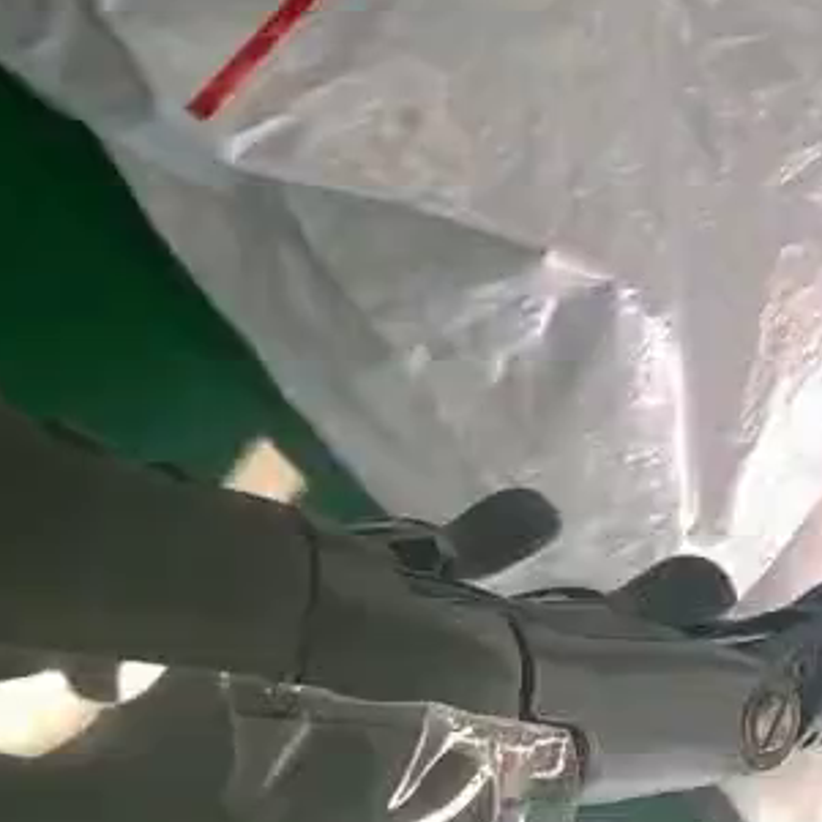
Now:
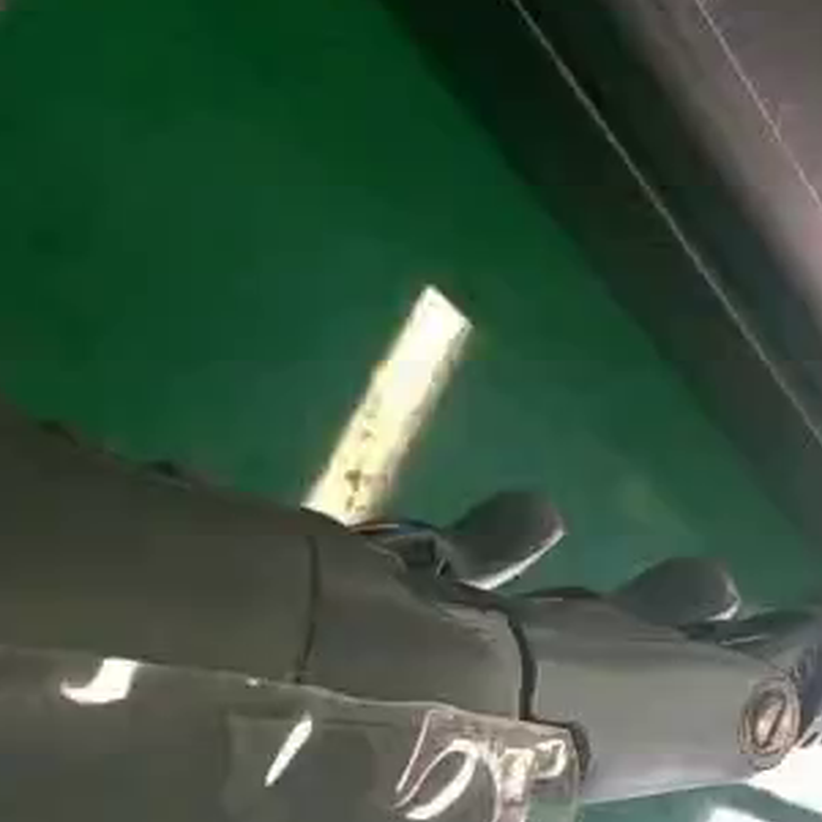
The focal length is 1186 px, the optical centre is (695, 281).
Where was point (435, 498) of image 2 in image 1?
hidden
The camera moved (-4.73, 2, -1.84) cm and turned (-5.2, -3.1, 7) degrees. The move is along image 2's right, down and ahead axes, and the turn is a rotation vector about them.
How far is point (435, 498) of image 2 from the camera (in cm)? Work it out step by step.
Same point in image 1: hidden, so can't triangulate
Depth ≈ 38.6 cm
